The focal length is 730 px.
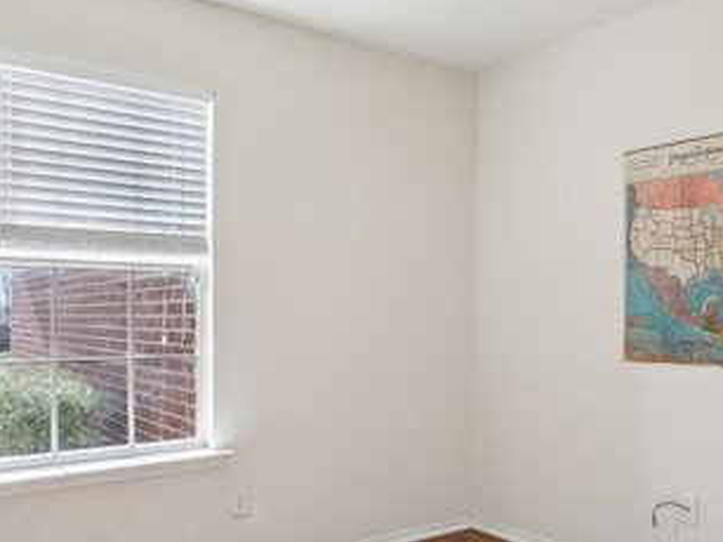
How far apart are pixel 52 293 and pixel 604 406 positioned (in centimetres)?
248

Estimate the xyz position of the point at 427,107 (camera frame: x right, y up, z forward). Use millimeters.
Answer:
(373, 887, 4044)

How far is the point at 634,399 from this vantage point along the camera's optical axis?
10.6 feet

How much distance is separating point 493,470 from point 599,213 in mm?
1544

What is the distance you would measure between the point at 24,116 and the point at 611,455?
2894 millimetres

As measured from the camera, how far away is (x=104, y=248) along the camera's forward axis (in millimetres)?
3028

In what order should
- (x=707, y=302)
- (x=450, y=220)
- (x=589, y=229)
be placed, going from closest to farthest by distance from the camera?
(x=707, y=302)
(x=589, y=229)
(x=450, y=220)

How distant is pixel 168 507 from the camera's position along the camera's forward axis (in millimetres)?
3093

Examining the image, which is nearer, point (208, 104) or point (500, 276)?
point (208, 104)

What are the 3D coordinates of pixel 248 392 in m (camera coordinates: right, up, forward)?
(-0.51, -0.57, 3.35)

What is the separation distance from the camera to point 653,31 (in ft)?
10.7

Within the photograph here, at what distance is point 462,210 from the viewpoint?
4.16 meters

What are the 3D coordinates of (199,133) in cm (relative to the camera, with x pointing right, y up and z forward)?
(-70, 60, 331)

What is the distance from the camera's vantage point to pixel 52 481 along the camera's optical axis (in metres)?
2.79

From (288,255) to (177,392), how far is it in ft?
2.67

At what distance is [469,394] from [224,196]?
5.94ft

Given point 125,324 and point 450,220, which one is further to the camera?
point 450,220

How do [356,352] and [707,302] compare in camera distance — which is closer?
[707,302]

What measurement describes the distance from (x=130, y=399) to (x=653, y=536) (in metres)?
2.38

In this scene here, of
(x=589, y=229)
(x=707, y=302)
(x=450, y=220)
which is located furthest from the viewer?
(x=450, y=220)

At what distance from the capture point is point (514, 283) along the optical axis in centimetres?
391

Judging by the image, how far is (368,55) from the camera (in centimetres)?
384

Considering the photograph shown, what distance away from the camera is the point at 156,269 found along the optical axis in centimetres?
318
